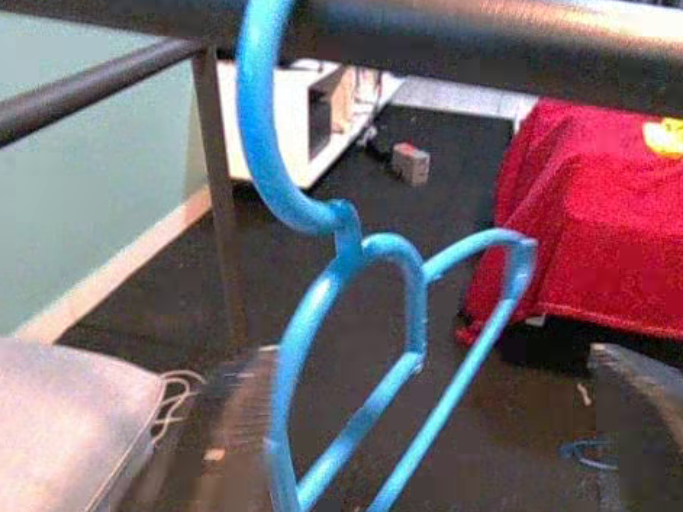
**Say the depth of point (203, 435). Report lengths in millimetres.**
82 mm

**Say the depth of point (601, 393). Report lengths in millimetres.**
99 mm

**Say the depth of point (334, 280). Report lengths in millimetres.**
139 mm

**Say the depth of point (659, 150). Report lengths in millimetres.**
1228 mm

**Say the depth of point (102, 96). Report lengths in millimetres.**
287 mm

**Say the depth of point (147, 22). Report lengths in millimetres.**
115 mm

